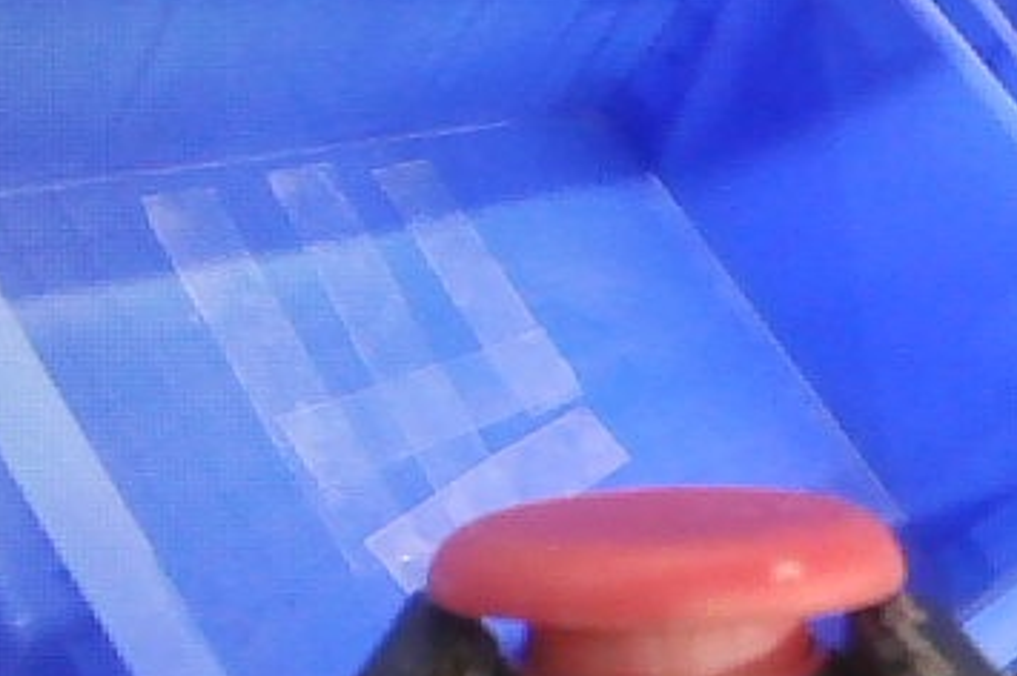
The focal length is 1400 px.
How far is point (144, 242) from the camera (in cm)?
50.0
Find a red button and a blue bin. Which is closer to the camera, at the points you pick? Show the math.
Red button: pixel (651, 591), depth: about 8.6 cm
Blue bin: pixel (290, 184), depth: about 55.4 cm
Depths: 8.6 < 55.4
Answer: red button
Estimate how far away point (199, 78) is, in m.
0.49
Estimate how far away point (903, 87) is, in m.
0.59
